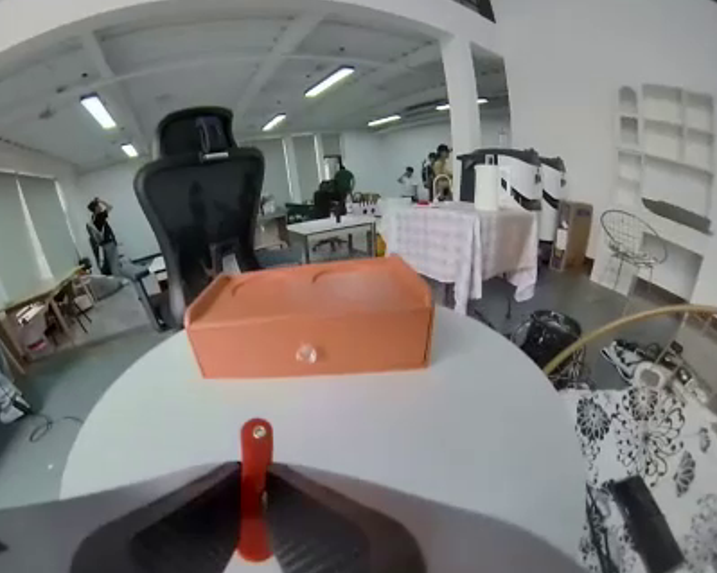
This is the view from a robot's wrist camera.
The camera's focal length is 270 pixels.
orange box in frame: Yes
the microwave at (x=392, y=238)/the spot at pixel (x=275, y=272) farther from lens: Microwave not found
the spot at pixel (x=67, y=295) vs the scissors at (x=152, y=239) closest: Scissors not found
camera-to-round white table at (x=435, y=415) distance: 21.2 centimetres
